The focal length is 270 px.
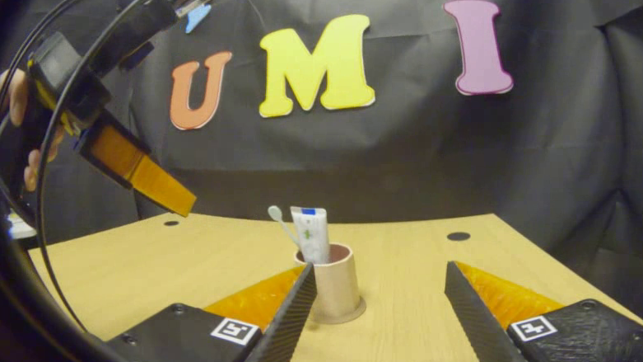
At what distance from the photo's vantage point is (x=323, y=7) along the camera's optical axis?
660mm

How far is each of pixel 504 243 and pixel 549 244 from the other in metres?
0.268

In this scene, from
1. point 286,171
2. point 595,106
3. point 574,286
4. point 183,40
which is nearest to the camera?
point 574,286

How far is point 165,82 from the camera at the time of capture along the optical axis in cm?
95.0

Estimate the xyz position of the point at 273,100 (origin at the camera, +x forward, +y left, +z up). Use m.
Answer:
(0.760, 0.154, 0.269)

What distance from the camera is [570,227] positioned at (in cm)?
46.6

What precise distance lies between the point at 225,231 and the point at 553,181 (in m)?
0.937

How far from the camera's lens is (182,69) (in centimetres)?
90.6

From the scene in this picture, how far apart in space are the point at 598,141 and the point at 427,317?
2.071 feet

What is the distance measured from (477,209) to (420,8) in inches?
26.14

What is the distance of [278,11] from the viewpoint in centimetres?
71.6

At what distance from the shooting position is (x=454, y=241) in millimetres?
511

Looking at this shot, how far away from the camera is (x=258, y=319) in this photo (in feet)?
0.323

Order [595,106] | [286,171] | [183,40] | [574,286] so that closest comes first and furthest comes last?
[574,286] < [595,106] < [286,171] < [183,40]

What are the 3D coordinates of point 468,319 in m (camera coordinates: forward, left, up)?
(0.094, -0.062, -0.078)

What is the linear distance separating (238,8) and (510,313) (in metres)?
1.142

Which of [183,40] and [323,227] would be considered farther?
[183,40]

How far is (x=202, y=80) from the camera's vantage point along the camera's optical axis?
86.5 cm

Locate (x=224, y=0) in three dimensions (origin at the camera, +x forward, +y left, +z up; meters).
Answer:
(0.800, 0.472, 0.806)

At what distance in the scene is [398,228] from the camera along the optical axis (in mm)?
662

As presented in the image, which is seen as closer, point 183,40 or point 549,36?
point 549,36

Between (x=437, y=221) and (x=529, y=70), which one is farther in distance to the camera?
(x=437, y=221)

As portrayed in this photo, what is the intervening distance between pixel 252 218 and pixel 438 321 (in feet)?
2.315
